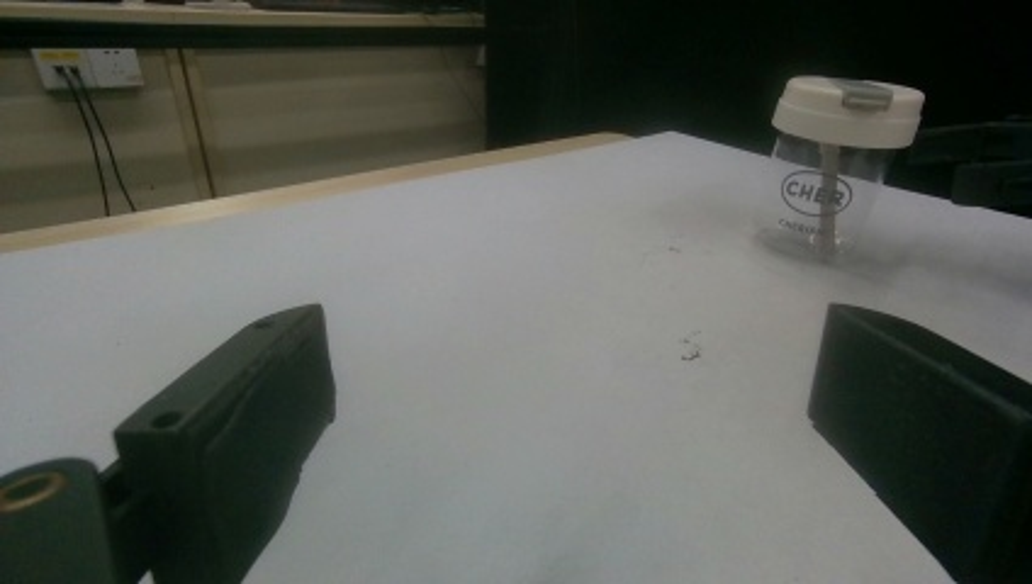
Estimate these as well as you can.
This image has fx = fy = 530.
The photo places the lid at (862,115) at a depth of 31 cm.
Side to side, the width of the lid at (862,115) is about 4 cm.
